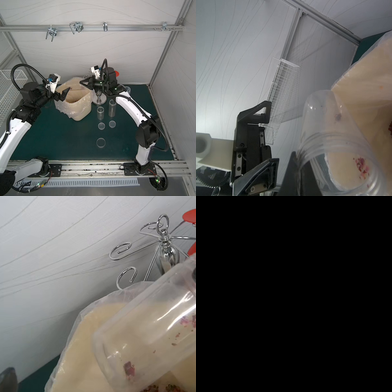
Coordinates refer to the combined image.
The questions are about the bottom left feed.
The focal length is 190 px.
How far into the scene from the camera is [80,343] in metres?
0.311

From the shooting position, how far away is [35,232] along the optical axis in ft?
1.447

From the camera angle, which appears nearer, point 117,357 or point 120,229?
point 117,357

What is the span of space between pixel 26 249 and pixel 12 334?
22.8 cm

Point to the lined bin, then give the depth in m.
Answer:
[75,386], 0.291 m

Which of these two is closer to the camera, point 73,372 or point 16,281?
point 73,372

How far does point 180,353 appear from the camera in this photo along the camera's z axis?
0.164m

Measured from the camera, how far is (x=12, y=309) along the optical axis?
0.507 meters

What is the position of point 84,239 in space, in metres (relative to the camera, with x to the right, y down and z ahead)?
(-0.037, -0.139, 0.504)

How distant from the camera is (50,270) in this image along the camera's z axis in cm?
50.2

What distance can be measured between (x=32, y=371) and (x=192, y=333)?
0.588 metres

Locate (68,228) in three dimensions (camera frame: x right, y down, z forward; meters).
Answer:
(-0.073, -0.157, 0.470)

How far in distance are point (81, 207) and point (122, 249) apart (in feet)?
0.595

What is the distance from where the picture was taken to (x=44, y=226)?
44.3cm

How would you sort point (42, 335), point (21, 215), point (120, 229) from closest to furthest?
1. point (21, 215)
2. point (120, 229)
3. point (42, 335)

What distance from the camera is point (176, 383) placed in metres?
0.417

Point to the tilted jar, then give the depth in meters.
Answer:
(157, 331), 0.163 meters

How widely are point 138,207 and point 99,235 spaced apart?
146 millimetres

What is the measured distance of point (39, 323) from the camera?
1.854 feet
